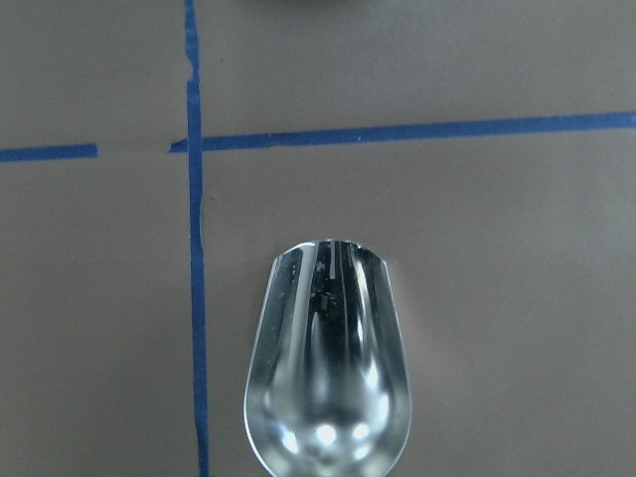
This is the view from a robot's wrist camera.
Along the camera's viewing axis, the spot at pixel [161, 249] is 323 mm out.
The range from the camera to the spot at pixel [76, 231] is 330 mm.
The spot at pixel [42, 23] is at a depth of 332 mm.
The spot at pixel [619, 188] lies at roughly 288 mm from the camera.
